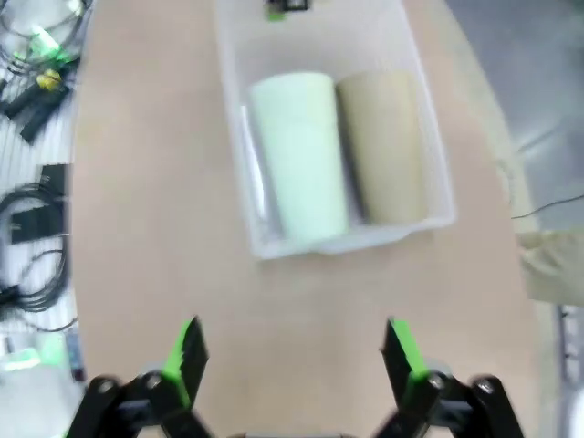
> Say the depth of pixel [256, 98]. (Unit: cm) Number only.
28
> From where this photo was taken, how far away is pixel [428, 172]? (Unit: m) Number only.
0.34
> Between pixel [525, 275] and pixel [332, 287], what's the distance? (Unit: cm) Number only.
29
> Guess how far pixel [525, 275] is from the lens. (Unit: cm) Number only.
39
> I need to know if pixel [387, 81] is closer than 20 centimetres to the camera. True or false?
false
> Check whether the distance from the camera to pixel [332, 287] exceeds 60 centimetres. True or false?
false
